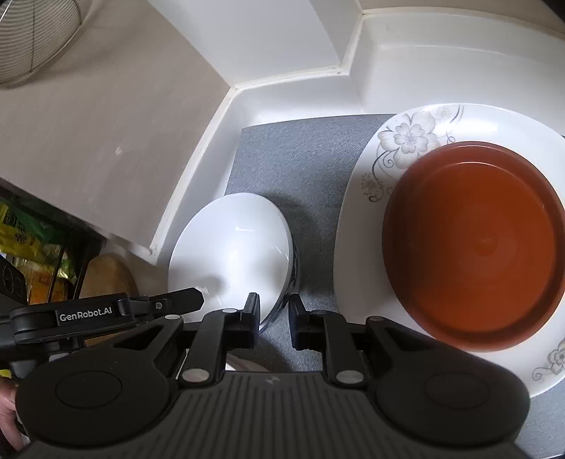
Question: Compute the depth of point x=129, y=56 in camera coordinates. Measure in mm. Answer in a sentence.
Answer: Point x=129, y=56 has a depth from the camera of 194 millimetres.

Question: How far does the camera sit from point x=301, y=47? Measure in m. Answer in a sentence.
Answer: Point x=301, y=47 has a depth from the camera of 0.212 metres.

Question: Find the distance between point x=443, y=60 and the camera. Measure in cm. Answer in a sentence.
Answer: From where the picture was taken, point x=443, y=60 is about 20.6 centimetres away.

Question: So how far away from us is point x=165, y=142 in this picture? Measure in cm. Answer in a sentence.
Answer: The distance between the lens and point x=165, y=142 is 26.7 centimetres.

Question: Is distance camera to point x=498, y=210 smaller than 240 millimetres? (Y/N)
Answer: Y

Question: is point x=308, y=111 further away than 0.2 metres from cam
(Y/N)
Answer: Y

